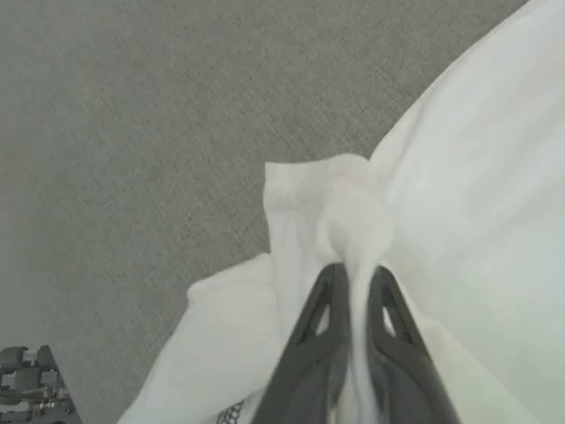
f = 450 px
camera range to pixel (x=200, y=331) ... 16 cm
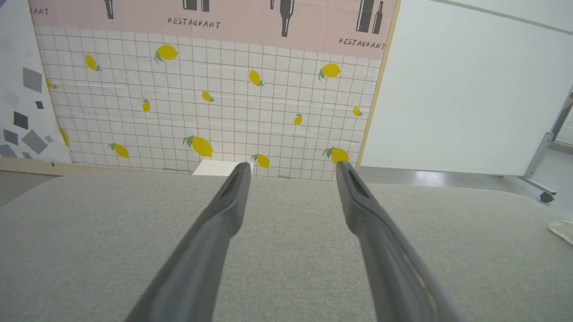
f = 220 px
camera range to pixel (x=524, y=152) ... 122 cm
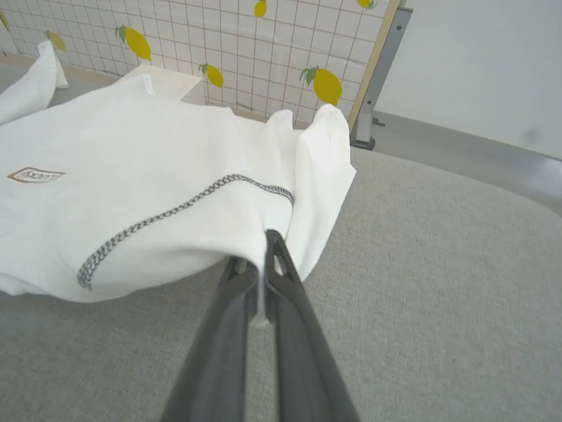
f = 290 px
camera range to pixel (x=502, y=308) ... 26 cm
